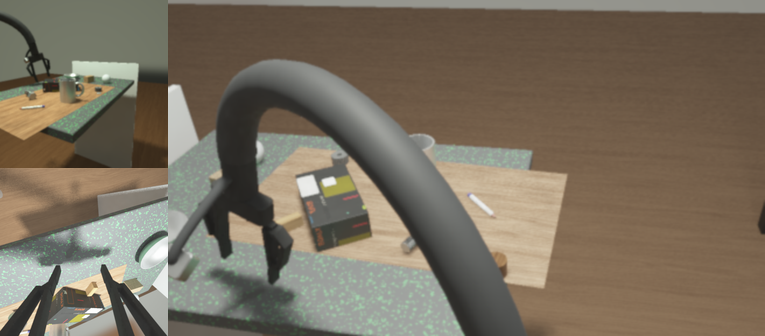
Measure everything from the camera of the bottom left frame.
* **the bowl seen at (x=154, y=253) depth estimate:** 10.1 inches
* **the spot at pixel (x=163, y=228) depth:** 8.3 inches
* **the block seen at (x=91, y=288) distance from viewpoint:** 9.5 inches
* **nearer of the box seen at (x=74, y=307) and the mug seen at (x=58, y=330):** The box
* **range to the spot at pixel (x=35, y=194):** 28.1 inches
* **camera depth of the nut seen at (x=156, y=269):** 13.5 inches
